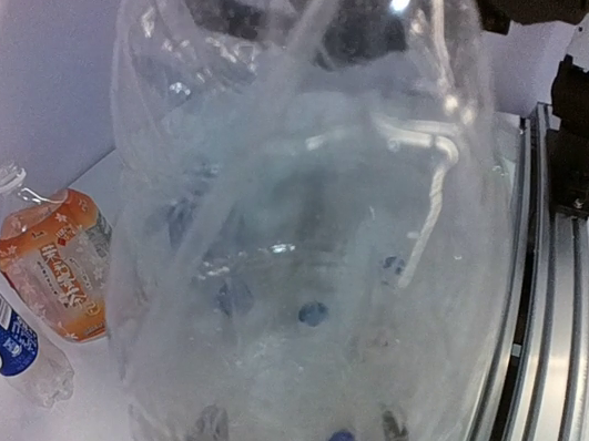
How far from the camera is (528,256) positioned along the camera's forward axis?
341mm

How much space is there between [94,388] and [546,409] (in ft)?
1.286

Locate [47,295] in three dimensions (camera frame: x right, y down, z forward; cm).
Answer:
(-23.5, 6.9, 30.1)

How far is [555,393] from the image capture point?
22.5cm

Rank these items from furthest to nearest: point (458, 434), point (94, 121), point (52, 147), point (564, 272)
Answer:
point (94, 121) > point (52, 147) > point (564, 272) > point (458, 434)

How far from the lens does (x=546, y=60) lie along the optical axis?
51.4 centimetres

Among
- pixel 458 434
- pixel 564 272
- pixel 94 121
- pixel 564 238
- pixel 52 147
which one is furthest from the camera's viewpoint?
pixel 94 121

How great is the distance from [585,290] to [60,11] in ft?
2.800

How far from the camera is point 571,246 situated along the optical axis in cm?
32.6

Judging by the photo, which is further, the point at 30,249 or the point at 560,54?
the point at 560,54

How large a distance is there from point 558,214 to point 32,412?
610 mm

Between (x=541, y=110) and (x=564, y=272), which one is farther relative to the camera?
(x=541, y=110)

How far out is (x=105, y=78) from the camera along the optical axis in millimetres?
642

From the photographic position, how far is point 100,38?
0.603m

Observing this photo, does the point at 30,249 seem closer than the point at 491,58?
Yes

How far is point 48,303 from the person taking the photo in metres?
0.304

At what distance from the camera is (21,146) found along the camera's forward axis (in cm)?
52.7

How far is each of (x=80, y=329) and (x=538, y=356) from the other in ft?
1.392

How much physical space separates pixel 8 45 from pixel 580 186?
0.859 metres

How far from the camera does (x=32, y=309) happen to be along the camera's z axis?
300mm

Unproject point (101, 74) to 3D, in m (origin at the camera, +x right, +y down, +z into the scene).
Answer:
(-0.373, -0.285, 0.632)

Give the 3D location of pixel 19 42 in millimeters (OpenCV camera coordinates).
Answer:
(-459, -301, 469)

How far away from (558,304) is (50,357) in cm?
47.2
